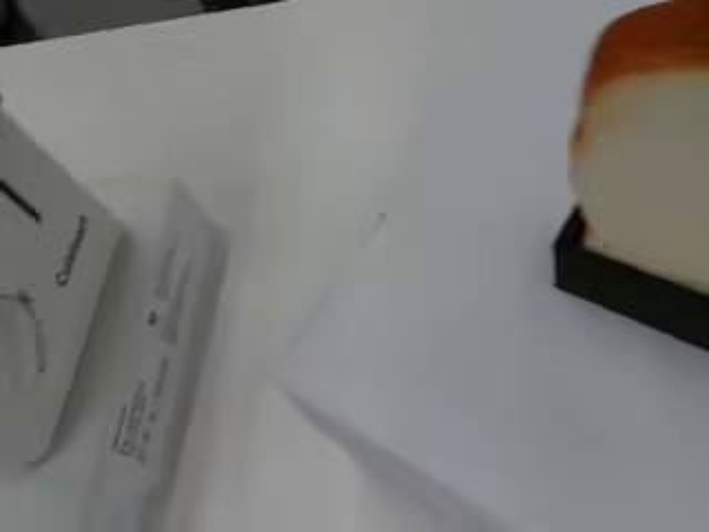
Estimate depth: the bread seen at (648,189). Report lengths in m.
0.202 m.

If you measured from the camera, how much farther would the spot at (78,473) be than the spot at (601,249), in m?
0.089 m.

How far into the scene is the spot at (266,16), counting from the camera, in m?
0.574 m.

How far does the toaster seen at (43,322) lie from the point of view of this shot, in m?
0.325 m.

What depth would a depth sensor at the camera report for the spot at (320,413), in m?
0.259 m.

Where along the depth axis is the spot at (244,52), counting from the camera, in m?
0.555 m.

